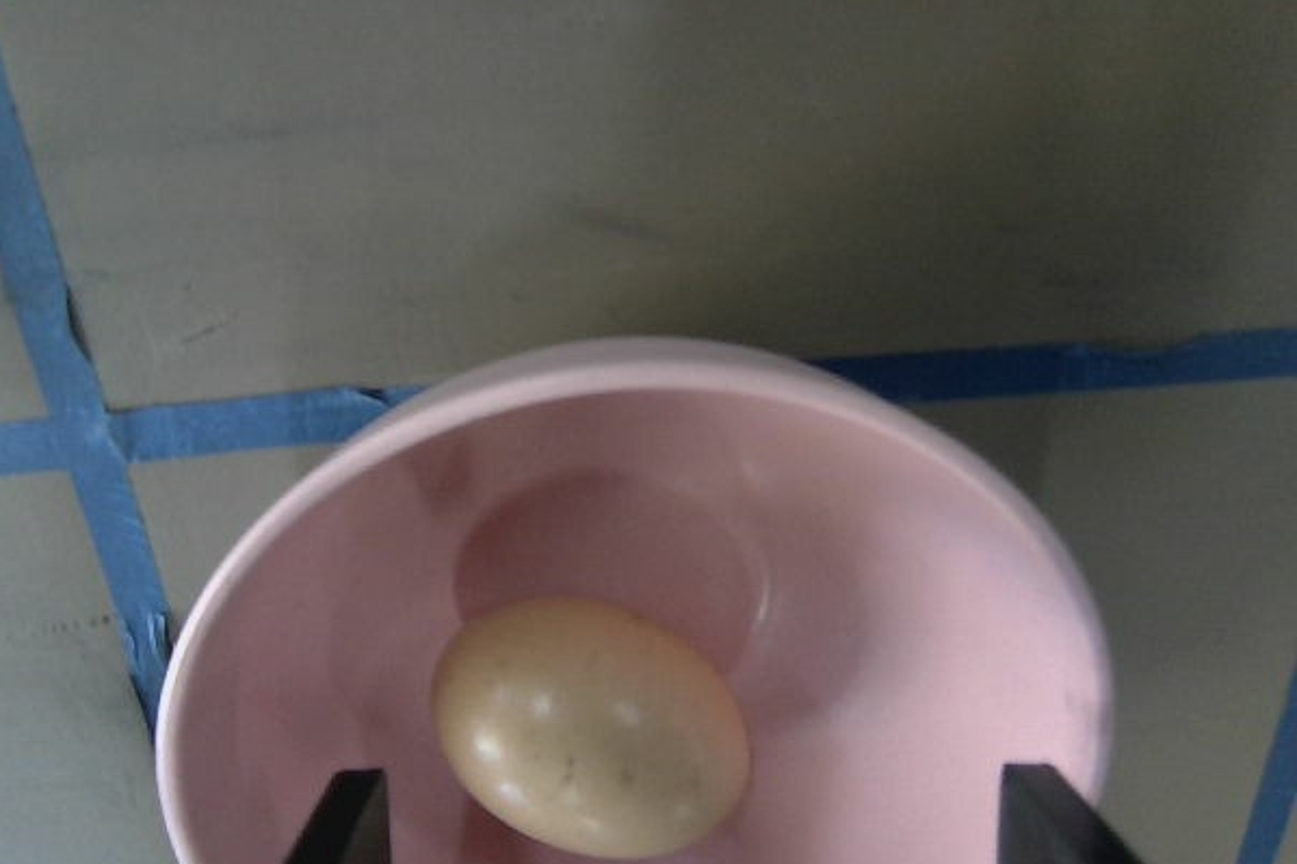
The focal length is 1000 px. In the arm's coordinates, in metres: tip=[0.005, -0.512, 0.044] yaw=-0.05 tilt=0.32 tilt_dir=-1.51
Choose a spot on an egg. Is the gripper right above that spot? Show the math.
Egg: at (587, 726)
Spot straight below the gripper: (682, 756)
Offset right in the picture ~ -0.015 m
Offset up in the picture ~ 0.006 m
Picture right, in the arm's axes = (cos(yaw), sin(yaw)) = (cos(-0.05), sin(-0.05)) = (0.999, -0.050)
Picture up, in the arm's axes = (-sin(yaw), cos(yaw)) = (0.050, 0.999)
Move = offset right * picture right + offset up * picture up = -0.015 * (0.999, -0.050) + 0.006 * (0.050, 0.999) = (-0.015, 0.007) m
New position = tip + move = (0.005, -0.512) + (-0.015, 0.007) = (-0.010, -0.505) m
Length of the move = sqrt((-0.015)**2 + 0.007**2) = 0.017 m
Lined up (within 0.02 m)? 0.017 < 0.02, so yes
